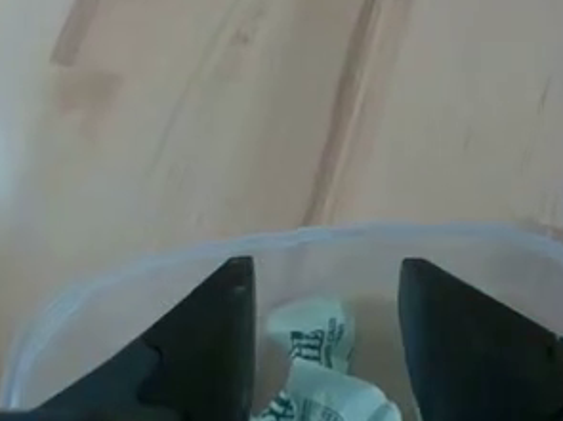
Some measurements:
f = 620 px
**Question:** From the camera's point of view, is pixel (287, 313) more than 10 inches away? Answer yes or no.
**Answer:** No.

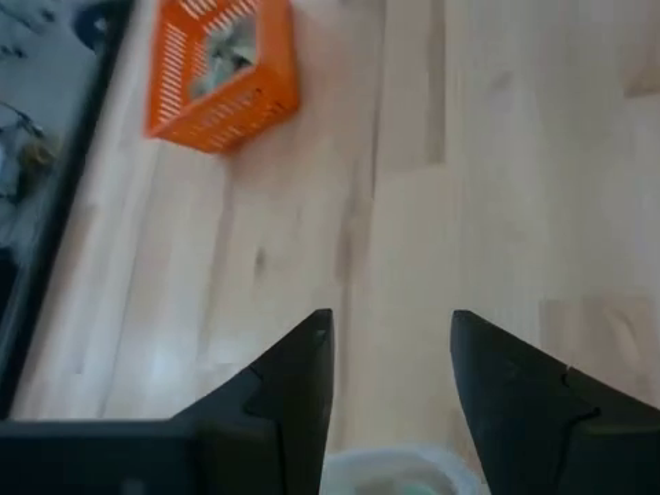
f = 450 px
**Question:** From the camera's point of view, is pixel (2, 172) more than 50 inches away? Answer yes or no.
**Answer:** Yes.

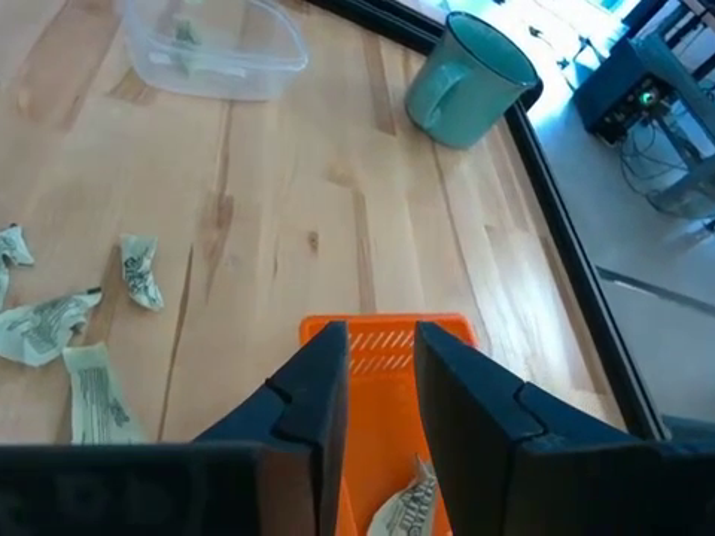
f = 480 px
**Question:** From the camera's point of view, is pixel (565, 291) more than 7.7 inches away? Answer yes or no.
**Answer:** Yes.

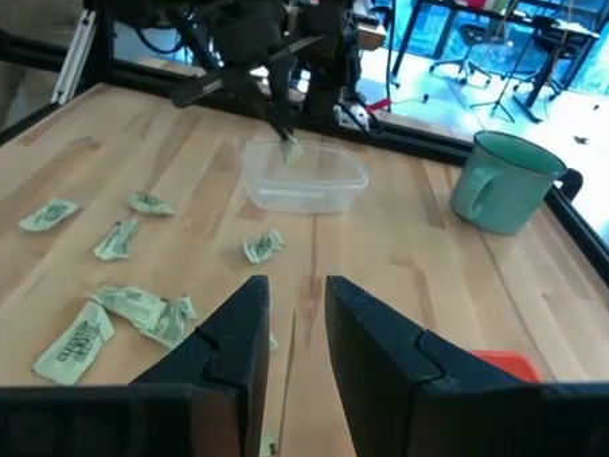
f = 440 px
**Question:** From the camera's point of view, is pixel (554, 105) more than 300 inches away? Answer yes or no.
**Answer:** No.

